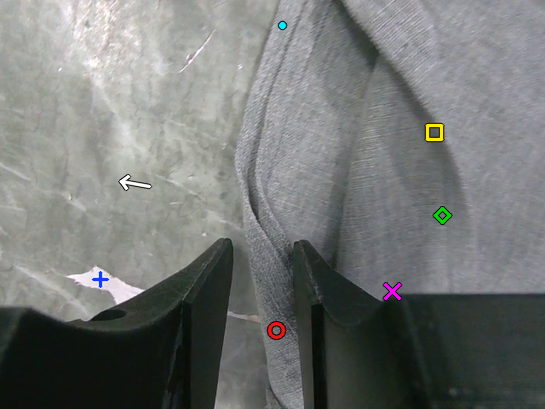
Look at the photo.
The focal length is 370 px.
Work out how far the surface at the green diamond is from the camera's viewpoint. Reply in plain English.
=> 16.2 cm from the camera.
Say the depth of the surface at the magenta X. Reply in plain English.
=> I'd say 16.6 cm.
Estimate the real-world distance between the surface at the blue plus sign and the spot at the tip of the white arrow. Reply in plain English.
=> I get 4.4 cm.
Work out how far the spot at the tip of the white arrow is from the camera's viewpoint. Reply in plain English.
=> Somewhere near 15.1 cm.
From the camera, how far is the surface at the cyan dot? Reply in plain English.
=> It's about 14.5 cm away.
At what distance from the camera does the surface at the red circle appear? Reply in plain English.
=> Its depth is about 16.2 cm.
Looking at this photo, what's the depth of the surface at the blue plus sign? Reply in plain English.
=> I'd estimate 15.8 cm.
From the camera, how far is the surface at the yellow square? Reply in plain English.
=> It's about 15.5 cm away.
